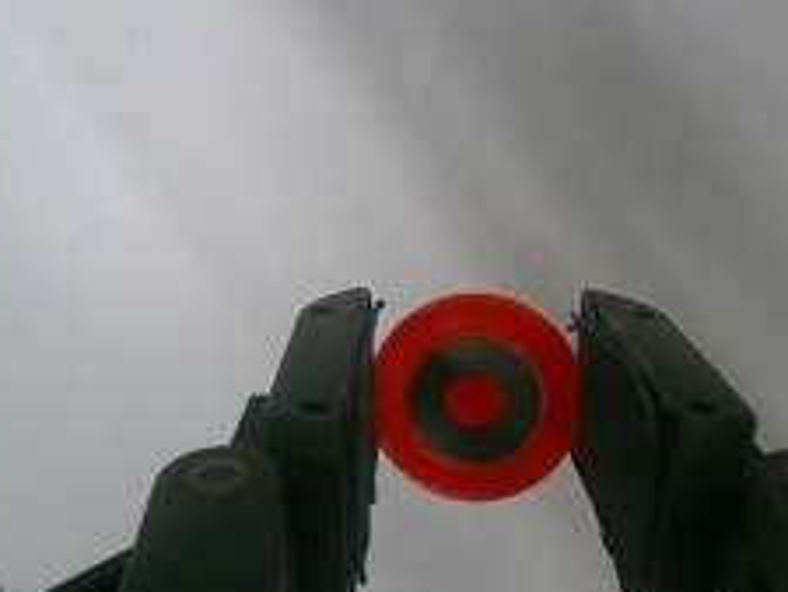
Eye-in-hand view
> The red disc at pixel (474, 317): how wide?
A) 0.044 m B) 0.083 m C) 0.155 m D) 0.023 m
D) 0.023 m
